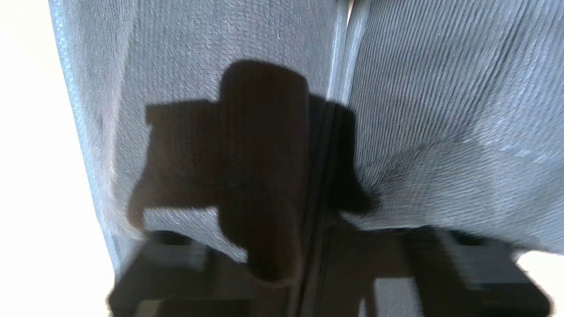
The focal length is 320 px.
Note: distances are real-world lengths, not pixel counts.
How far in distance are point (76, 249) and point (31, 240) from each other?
1.9 cm

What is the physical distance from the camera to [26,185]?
137mm

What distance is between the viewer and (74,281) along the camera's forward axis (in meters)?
0.149

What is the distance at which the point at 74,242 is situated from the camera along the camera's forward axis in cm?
14.4

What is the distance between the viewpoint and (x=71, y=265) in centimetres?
14.7

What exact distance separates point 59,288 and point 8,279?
22 mm

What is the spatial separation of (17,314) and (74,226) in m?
0.055

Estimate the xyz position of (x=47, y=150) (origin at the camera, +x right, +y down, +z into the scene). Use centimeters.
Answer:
(-9.8, -0.3, 13.4)

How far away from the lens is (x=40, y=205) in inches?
5.48

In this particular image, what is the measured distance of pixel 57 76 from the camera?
0.420 feet

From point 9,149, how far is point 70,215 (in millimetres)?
36

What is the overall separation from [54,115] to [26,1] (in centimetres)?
4.3

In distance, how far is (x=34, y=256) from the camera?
0.475 ft

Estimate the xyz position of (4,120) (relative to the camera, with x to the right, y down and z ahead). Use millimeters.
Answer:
(-113, -15, 130)

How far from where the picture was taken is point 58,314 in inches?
6.00

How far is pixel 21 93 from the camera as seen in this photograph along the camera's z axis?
0.419 feet

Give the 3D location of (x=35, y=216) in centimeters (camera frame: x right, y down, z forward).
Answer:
(-10.8, 2.6, 14.0)
